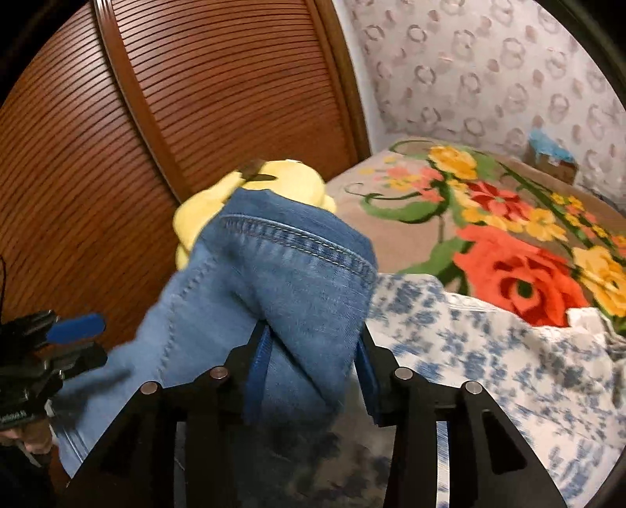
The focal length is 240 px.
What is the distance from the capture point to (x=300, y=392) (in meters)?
0.105

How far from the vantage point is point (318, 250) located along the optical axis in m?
0.103

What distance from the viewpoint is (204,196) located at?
16.97 inches

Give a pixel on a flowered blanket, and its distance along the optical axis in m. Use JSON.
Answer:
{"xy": [509, 254], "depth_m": 0.433}

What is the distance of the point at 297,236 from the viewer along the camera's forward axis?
0.102 m

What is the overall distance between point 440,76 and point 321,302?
1.713m

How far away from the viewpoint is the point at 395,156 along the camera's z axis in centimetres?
84.7

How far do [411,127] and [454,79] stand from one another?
1.743ft

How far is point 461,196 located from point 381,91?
129.9cm

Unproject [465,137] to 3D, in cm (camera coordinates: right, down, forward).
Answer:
(101.3, -83.7, 123.9)

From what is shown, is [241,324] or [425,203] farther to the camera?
[425,203]

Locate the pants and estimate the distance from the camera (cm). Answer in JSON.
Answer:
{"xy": [282, 281], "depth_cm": 10.3}

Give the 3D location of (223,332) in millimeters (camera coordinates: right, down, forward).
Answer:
(-44, 34, 117)

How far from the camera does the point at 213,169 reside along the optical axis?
53.6 centimetres

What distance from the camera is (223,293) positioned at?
0.121 m

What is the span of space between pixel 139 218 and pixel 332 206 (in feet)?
1.508

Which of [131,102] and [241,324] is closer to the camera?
[241,324]

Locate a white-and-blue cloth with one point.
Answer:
[489, 352]

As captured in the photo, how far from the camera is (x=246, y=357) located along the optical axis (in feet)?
0.290

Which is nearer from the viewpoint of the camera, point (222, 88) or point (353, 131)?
point (222, 88)
